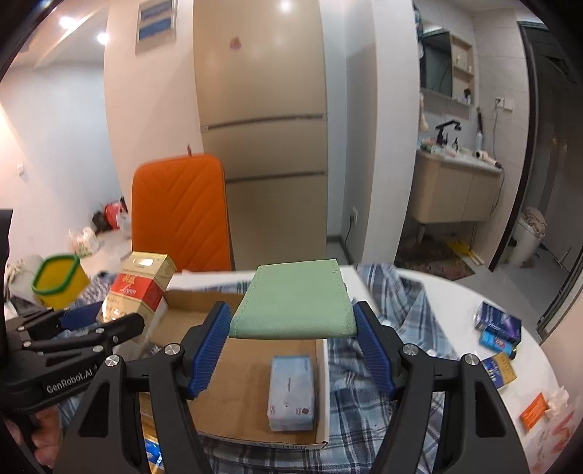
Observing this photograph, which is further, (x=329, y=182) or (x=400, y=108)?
(x=329, y=182)

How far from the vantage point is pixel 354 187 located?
4.313 feet

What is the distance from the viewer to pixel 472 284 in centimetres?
123.5

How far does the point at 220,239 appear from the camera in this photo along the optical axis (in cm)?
52.0

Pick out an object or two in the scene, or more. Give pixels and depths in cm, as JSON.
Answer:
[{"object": "white table", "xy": [455, 292], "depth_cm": 31.4}, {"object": "green wallet", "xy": [295, 299], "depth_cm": 12.7}, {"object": "cigarette pack", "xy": [137, 288], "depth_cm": 16.4}, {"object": "blue tissue pack", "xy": [292, 390], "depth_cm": 18.4}, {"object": "box", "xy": [323, 383], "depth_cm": 18.3}]

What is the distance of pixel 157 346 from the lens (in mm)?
221

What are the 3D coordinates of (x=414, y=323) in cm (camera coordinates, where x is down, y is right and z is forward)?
(10.5, 16.8, 25.8)

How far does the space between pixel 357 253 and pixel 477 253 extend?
122.8cm

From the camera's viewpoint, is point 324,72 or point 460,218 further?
point 460,218

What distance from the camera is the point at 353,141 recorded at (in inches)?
47.64

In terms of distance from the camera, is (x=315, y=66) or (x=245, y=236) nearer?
(x=315, y=66)

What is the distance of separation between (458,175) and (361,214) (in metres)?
0.66

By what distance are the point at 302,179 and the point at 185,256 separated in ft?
1.91

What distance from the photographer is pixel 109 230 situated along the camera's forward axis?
7.044 feet

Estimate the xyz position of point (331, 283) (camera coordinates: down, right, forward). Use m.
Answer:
(0.023, 0.026, 0.139)

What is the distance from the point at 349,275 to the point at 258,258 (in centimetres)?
81.1

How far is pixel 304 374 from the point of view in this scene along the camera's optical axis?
0.20 metres

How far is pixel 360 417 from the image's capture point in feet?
0.56
